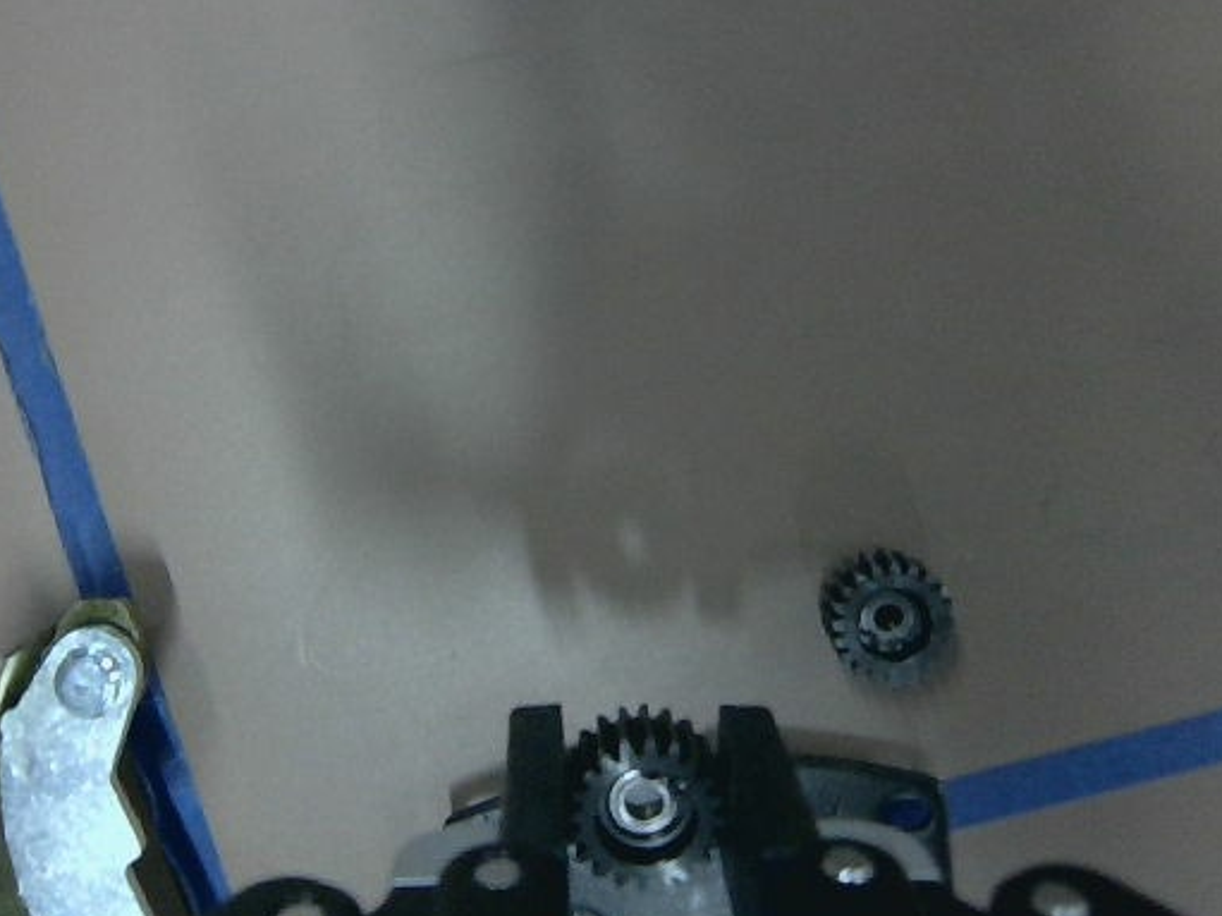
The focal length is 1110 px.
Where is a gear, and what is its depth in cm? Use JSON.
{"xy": [886, 608], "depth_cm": 19.9}
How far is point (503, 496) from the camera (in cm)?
20.5
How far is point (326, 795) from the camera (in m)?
0.212
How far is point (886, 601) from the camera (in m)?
0.198
